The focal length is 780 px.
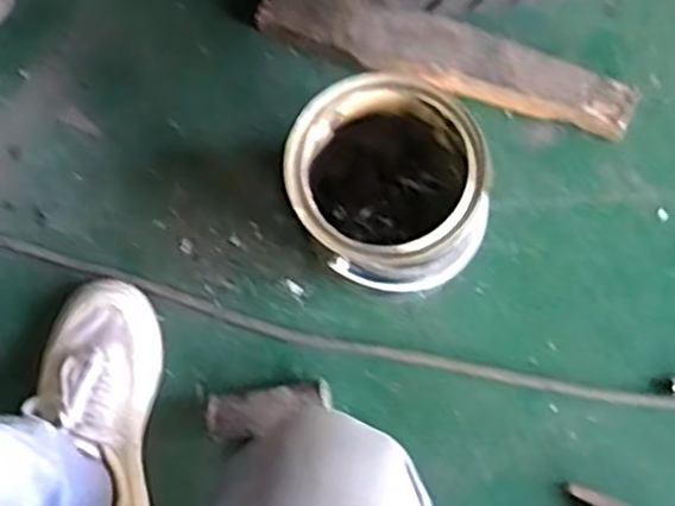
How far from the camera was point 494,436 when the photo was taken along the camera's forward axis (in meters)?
0.713

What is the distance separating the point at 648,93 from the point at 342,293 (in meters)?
0.365

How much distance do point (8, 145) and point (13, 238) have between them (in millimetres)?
99

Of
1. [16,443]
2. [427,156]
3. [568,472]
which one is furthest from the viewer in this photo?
[427,156]

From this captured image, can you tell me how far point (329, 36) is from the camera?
2.578 feet

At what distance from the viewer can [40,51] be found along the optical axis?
82.7cm

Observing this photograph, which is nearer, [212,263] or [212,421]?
[212,421]

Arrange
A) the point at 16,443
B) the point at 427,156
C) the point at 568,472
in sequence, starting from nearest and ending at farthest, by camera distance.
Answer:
1. the point at 16,443
2. the point at 568,472
3. the point at 427,156

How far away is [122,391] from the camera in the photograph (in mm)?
694

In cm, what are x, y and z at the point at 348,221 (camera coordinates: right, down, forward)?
(1.1, -3.1, 76.2)

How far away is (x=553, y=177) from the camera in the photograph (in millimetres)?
763

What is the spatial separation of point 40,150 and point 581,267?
56.1 cm

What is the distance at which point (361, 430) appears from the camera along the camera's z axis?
1.757ft

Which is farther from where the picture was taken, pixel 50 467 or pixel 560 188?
pixel 560 188

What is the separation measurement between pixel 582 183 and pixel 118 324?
46.4cm

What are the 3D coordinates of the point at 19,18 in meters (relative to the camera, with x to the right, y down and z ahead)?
(-0.330, -0.244, 0.824)

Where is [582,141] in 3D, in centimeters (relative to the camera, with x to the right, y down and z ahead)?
(24.5, -11.1, 76.6)

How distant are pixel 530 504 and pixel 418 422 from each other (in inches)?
4.84

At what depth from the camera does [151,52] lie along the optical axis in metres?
0.821

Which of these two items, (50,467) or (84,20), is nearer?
(50,467)

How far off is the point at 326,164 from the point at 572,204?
0.811ft

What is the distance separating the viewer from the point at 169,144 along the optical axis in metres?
0.809

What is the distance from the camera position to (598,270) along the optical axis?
738 mm
